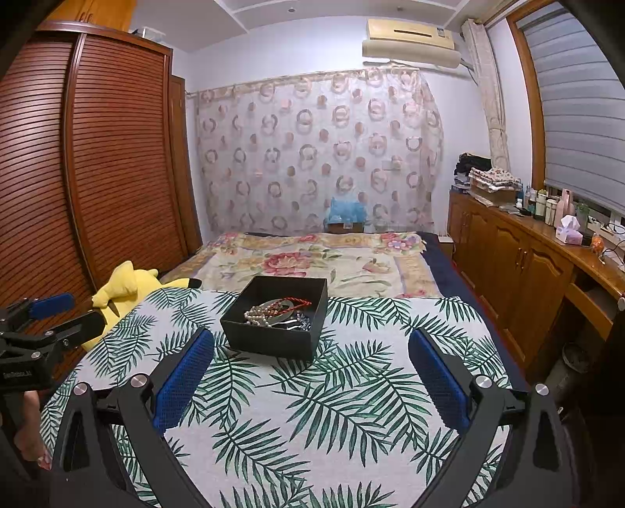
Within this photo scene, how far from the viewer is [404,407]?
0.223m

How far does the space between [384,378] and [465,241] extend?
188.7cm

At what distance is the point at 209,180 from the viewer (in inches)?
85.35

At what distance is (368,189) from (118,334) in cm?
207.9

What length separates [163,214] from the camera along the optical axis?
118.1cm

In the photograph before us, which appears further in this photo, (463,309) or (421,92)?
(421,92)

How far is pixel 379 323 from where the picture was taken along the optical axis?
14.17 inches

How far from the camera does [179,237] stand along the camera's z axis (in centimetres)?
134.7

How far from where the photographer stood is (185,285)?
81.2 cm

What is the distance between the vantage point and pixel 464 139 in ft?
5.453

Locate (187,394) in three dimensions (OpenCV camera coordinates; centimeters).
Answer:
(-4.8, 5.1, 7.5)

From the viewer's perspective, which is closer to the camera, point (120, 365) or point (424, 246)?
point (120, 365)

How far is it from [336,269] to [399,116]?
1.550 meters

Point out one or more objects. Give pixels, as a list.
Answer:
- tissue box (568, 231)

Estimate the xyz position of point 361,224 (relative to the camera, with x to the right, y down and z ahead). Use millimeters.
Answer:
(429, -340, 2026)

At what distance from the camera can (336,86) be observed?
5.519ft

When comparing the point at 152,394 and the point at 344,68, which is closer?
the point at 152,394

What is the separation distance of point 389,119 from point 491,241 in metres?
1.305
